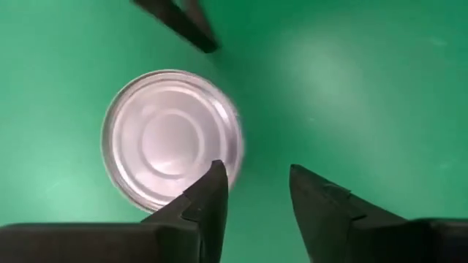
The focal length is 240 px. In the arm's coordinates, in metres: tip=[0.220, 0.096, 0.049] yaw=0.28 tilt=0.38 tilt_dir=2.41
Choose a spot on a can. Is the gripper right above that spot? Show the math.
Can: pixel (171, 127)
Spot straight below the gripper: (269, 157)
Error right in the picture ≈ -0.058 m
Error up in the picture ≈ 0.020 m
Picture right, in the arm's axes = (cos(yaw), sin(yaw)) = (cos(0.28), sin(0.28)) = (0.961, 0.276)
Picture up, in the arm's axes = (-sin(yaw), cos(yaw)) = (-0.276, 0.961)
Move = error right * picture right + error up * picture up = -0.058 * (0.961, 0.276) + 0.020 * (-0.276, 0.961) = (-0.061, 0.003) m
New position = tip + move = (0.220, 0.096) + (-0.061, 0.003) = (0.159, 0.099) m
Length of the move = sqrt((-0.061)^2 + 0.003^2) = 0.061 m
Lined up (within 0.02 m)? 0.061 >= 0.02, so no
